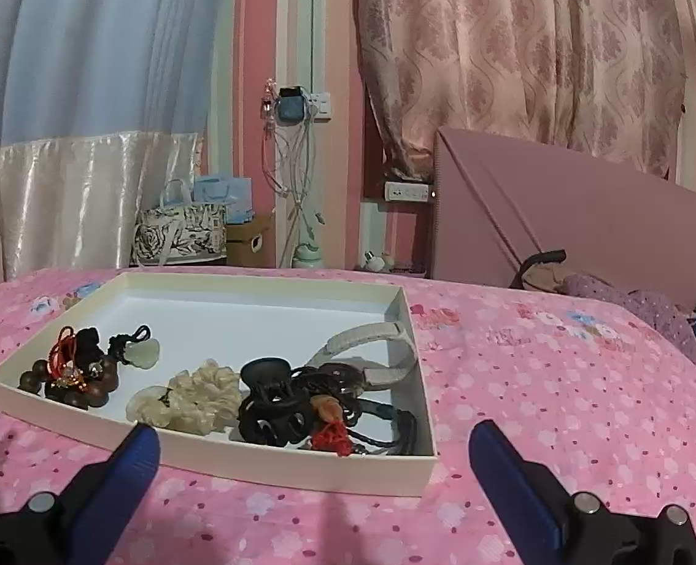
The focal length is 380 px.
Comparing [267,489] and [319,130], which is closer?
[267,489]

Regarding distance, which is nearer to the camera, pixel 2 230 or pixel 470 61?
pixel 2 230

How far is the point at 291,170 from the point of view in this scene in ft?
4.01

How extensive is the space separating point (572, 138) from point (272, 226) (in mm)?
1152

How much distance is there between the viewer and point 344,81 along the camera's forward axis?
3.658 ft

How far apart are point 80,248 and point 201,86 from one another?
0.74 metres

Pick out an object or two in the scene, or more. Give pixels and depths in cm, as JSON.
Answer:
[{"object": "pink headboard", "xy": [588, 229], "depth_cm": 113.5}, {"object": "patterned bag", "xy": [180, 238], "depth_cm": 84.5}, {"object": "shallow white box", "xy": [312, 472], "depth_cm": 17.7}, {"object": "white headband", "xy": [372, 333], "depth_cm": 25.8}, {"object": "cream scrunchie", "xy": [198, 392], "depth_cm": 20.7}, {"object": "pale jade pendant", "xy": [143, 355], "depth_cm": 28.1}]

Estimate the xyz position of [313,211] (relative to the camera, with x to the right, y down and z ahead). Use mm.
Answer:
(-114, -240, 1255)

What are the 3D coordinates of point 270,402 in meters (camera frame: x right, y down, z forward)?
(-0.042, 0.066, 0.199)

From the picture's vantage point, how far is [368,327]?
0.878 feet

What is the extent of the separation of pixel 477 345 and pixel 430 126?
1011 millimetres

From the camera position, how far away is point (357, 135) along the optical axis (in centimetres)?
117.8

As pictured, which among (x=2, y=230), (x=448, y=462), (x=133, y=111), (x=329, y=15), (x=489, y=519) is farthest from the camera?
(x=329, y=15)

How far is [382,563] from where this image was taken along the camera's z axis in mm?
141

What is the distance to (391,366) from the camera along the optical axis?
1.010 ft

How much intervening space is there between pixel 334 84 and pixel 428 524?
123.2 centimetres

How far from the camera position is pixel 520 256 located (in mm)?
1154

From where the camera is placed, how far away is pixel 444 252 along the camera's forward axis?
1.15m
